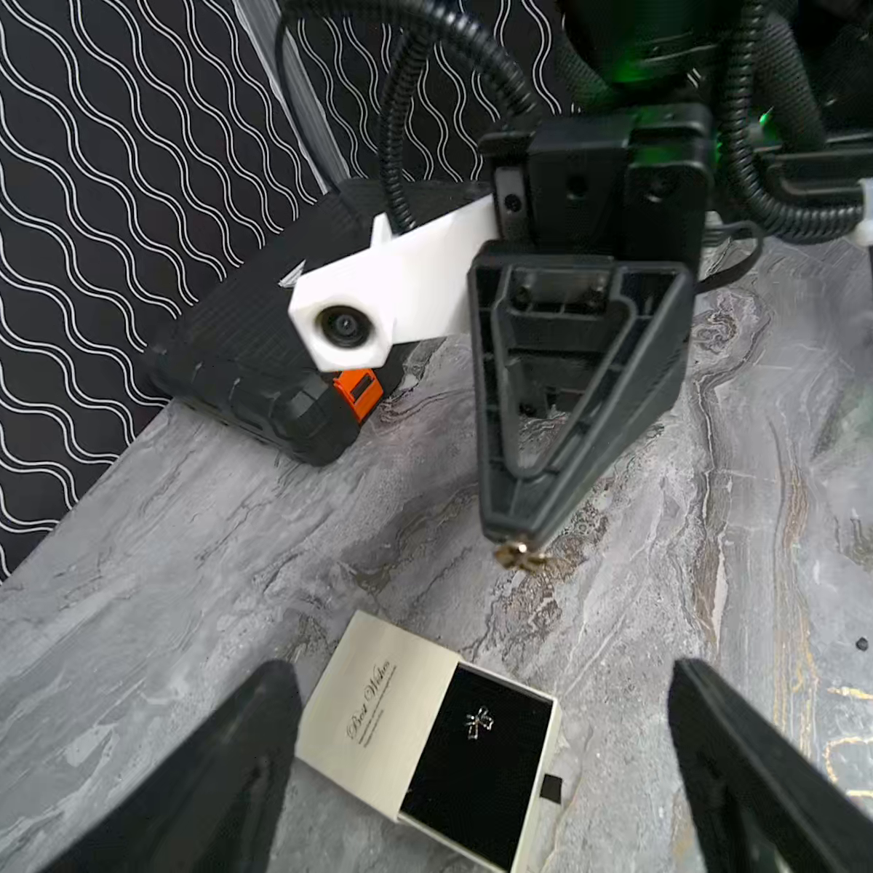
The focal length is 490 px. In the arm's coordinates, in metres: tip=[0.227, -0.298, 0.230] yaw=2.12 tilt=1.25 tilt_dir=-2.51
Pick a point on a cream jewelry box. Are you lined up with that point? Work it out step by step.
Cream jewelry box: at (380, 712)
Spot straight below the gripper: (592, 832)
Offset right in the picture ≈ -0.108 m
Offset up in the picture ≈ 0.050 m
Picture right, in the arm's axes = (cos(yaw), sin(yaw)) = (cos(2.12), sin(2.12)) = (-0.522, 0.853)
Picture up, in the arm's axes = (-sin(yaw), cos(yaw)) = (-0.853, -0.522)
Move = offset right × picture right + offset up × picture up = -0.108 × (-0.522, 0.853) + 0.050 × (-0.853, -0.522) = (0.014, -0.118) m
Goal = tip + move = (0.227, -0.298) + (0.014, -0.118) = (0.241, -0.416) m
Length of the move = √(0.014² + (-0.118)²) = 0.119 m
Lined up (within 0.02 m)? 0.119 ≥ 0.02, so no
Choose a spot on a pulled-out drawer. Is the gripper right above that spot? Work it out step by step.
Pulled-out drawer: at (463, 770)
Spot straight below the gripper: (592, 832)
Offset right in the picture ≈ -0.062 m
Offset up in the picture ≈ 0.024 m
Picture right, in the arm's axes = (cos(yaw), sin(yaw)) = (cos(2.12), sin(2.12)) = (-0.522, 0.853)
Picture up, in the arm's axes = (-sin(yaw), cos(yaw)) = (-0.853, -0.522)
Move = offset right × picture right + offset up × picture up = -0.062 × (-0.522, 0.853) + 0.024 × (-0.853, -0.522) = (0.012, -0.065) m
Goal = tip + move = (0.227, -0.298) + (0.012, -0.065) = (0.239, -0.363) m
Length of the move = √(0.012² + (-0.065)²) = 0.066 m
Lined up (within 0.02 m)? 0.066 ≥ 0.02, so no
